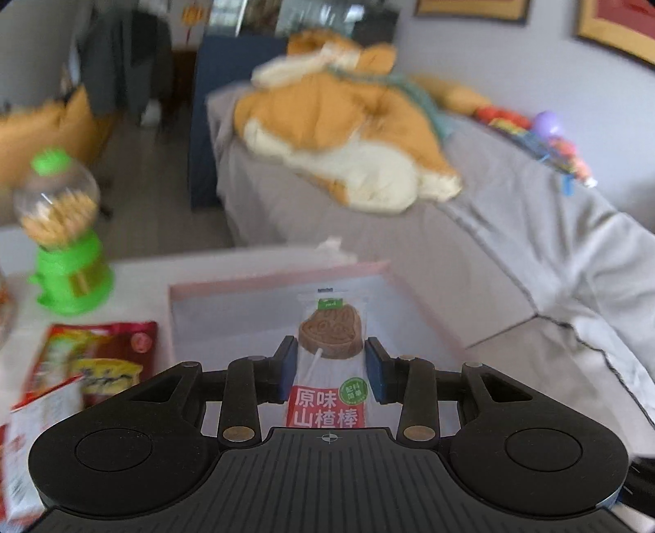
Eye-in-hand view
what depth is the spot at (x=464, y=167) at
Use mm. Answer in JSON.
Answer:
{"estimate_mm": 882}
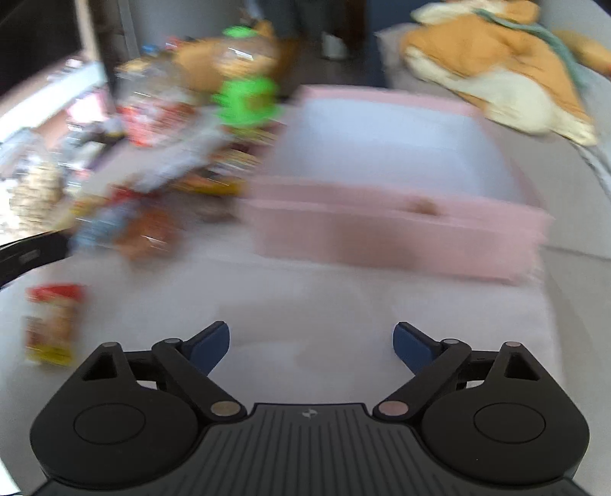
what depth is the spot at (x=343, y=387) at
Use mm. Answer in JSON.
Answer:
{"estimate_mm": 145}
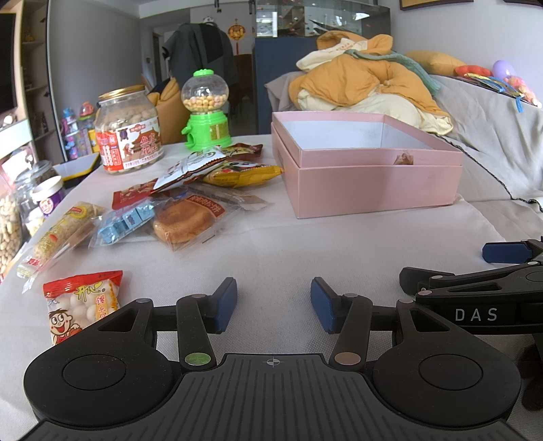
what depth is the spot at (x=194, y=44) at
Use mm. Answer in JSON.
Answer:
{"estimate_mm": 1102}
